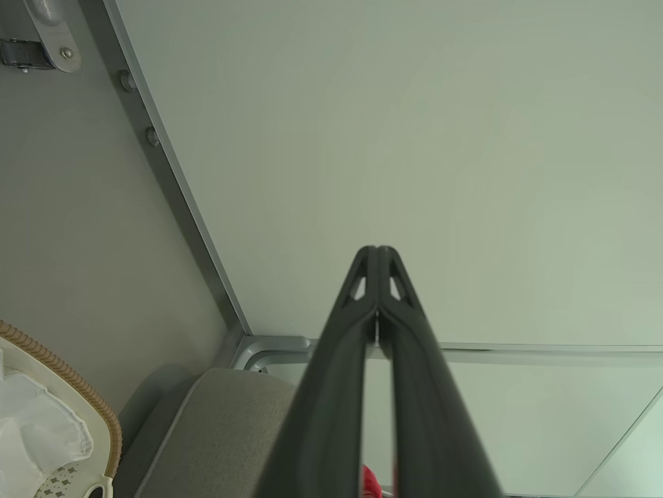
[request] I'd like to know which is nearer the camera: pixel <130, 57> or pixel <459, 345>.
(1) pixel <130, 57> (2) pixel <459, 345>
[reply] 1
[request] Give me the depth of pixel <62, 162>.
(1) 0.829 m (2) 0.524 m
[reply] 2
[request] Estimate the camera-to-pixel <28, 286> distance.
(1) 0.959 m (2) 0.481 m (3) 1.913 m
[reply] 2
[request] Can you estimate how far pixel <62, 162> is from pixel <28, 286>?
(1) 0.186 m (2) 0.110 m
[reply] 1
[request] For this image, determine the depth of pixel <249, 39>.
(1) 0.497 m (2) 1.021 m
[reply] 1
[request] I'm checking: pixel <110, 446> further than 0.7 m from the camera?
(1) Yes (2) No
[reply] 2
